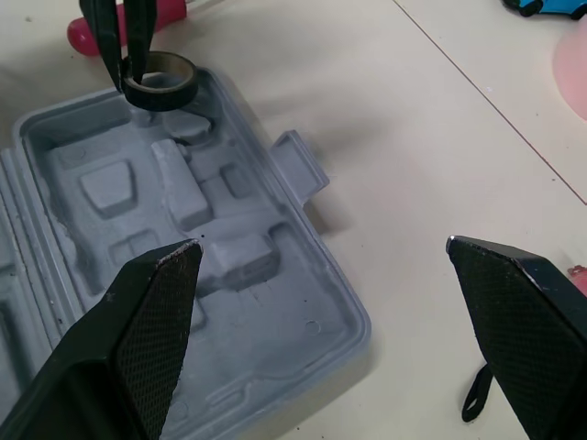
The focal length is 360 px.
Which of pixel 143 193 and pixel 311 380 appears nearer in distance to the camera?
pixel 311 380

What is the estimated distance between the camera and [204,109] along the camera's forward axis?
0.757 feet

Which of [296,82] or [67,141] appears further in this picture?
[296,82]

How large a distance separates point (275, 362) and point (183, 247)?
10.1 cm

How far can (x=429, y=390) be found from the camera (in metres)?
0.18

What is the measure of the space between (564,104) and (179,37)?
0.32 metres

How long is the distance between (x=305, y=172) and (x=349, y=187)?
0.150 ft

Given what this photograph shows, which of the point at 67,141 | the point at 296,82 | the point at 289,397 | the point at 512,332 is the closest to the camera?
the point at 512,332

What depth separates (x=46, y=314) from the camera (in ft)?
0.53

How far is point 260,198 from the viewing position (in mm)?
208

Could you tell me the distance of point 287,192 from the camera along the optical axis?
201mm

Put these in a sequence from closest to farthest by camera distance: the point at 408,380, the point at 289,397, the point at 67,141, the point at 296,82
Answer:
the point at 289,397 < the point at 408,380 < the point at 67,141 < the point at 296,82

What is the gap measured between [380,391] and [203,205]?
0.440 feet

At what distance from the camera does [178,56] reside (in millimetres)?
209

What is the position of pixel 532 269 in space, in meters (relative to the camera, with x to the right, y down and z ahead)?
(0.048, 0.010, 0.071)

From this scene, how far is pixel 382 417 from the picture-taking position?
0.17m

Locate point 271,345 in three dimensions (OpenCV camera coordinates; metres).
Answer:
(-0.011, 0.061, 0.176)

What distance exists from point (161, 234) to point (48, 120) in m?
0.10

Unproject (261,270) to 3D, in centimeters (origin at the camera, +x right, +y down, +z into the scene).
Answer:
(-1.8, 2.6, 18.9)

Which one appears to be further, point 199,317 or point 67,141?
point 67,141

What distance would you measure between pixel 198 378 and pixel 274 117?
0.17 meters

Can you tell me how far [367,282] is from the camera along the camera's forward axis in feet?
0.67

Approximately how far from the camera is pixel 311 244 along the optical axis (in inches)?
7.63
